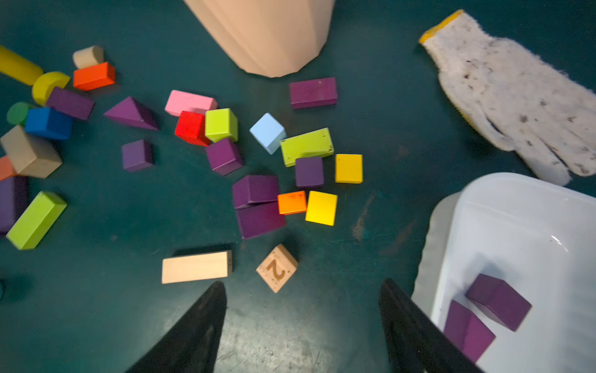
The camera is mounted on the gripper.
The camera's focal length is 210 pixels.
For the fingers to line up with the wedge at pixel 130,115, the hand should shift 8.5 in left.
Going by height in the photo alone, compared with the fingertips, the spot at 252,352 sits lower.
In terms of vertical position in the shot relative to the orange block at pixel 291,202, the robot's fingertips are further down.
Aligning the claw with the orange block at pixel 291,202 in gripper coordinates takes 0.3 in left and 1.5 in down.
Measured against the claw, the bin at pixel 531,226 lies right.
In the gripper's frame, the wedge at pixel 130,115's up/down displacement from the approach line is 1.3 in up.
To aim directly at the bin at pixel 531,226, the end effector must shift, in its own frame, down.
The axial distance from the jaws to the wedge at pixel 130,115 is 8.1 in.
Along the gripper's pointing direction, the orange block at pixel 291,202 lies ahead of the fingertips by 5.1 in.
